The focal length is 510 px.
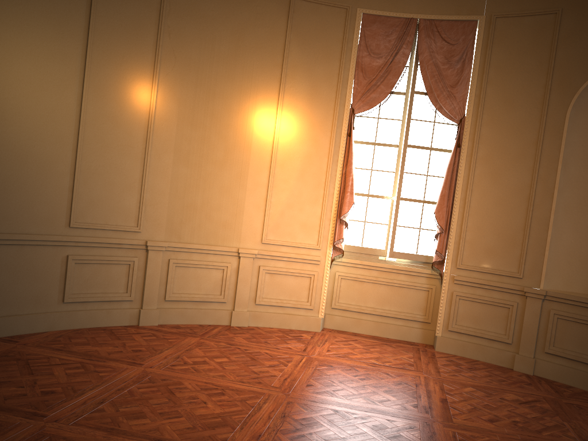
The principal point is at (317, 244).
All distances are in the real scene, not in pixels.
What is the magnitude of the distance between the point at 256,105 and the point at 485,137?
2.56 metres

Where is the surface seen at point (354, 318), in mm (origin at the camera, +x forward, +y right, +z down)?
(6227, 446, 910)

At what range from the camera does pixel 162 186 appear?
5.30m

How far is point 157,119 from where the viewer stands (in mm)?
5189

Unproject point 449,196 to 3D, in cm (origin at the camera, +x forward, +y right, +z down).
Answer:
(571, 148, -53)

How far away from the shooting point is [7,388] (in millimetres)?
3297

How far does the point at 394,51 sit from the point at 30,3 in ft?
11.9

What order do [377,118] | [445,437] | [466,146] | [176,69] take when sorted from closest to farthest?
[445,437], [176,69], [466,146], [377,118]

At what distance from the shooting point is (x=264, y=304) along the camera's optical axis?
5885 mm

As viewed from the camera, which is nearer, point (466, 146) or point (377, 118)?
point (466, 146)

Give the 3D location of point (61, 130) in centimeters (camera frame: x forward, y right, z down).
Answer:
(455, -229, -102)

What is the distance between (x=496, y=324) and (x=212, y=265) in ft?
10.4

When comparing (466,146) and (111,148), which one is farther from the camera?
(466,146)

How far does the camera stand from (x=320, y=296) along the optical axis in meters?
6.01

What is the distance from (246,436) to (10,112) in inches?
129

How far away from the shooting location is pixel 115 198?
5010 millimetres

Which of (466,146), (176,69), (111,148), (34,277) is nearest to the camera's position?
(34,277)

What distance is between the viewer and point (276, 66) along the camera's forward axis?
572 cm

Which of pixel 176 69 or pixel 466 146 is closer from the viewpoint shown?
pixel 176 69

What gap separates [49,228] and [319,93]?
3.17 metres

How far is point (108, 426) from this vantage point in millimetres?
2946

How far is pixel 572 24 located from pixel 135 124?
4531 millimetres

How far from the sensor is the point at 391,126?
6.08m
